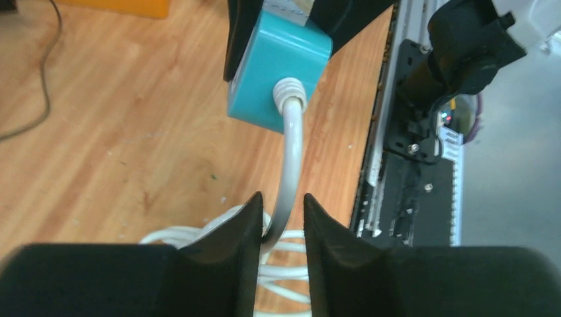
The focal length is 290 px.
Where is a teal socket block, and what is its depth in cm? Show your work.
Location: (289, 47)
Edges: (255, 124), (299, 25)
Span in the image = sqrt((299 - 255)^2 + (124 - 25)^2) = 108 px
True span: about 4.5 cm
Distance = focal length * true span / span in the image = 290 * 4.5 / 108 = 12.1 cm
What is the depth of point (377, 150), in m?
0.36
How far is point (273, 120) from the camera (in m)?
0.13
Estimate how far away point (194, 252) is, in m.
0.07
